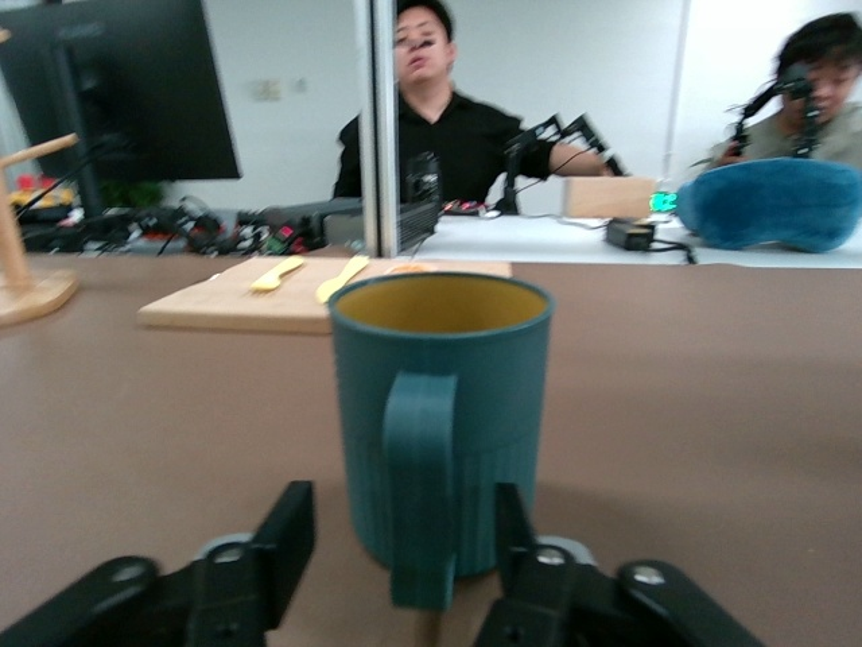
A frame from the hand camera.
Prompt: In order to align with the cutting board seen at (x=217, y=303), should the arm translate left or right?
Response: Left

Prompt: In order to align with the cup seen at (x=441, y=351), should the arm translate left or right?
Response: Right

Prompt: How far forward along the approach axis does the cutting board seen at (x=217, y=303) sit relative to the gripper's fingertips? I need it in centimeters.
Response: 31.5cm

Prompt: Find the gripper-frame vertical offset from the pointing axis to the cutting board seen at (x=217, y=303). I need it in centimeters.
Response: Up 5.8cm

